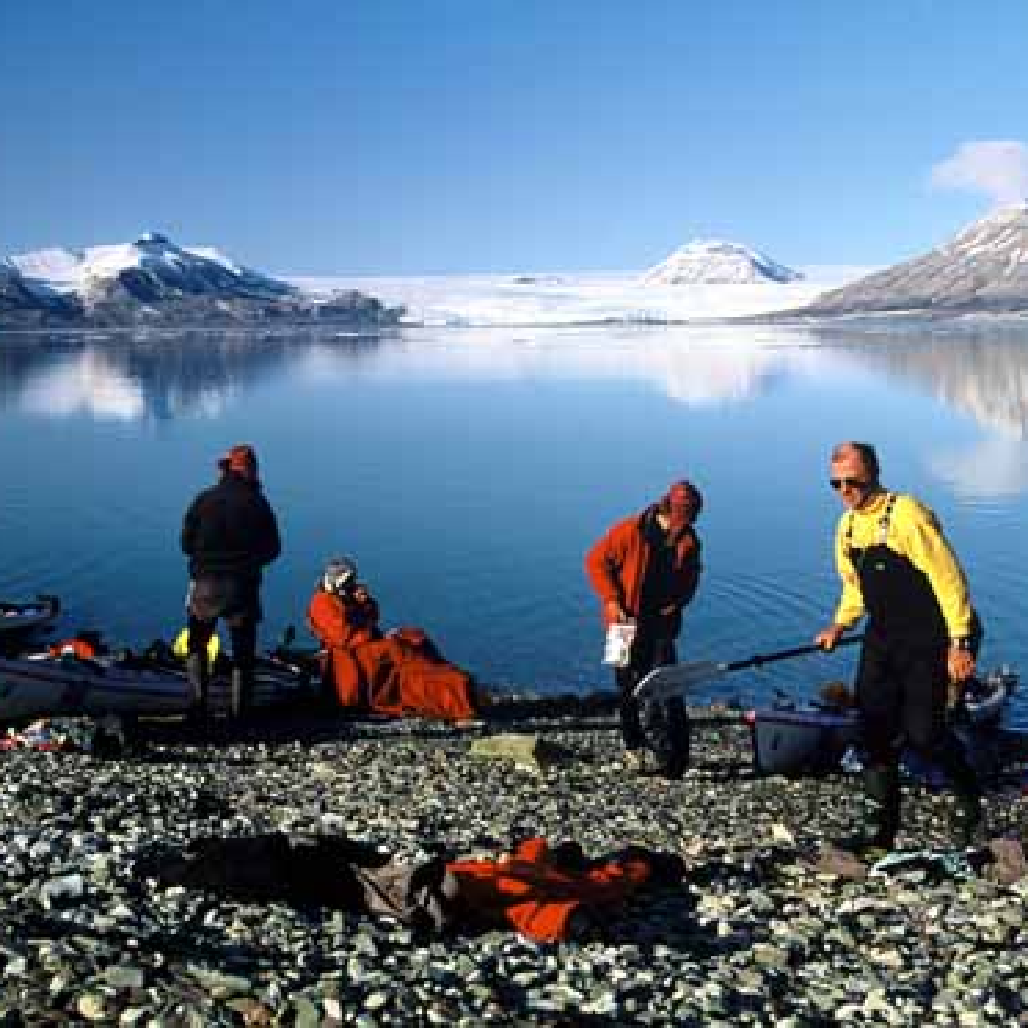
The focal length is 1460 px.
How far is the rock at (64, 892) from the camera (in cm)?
722.7
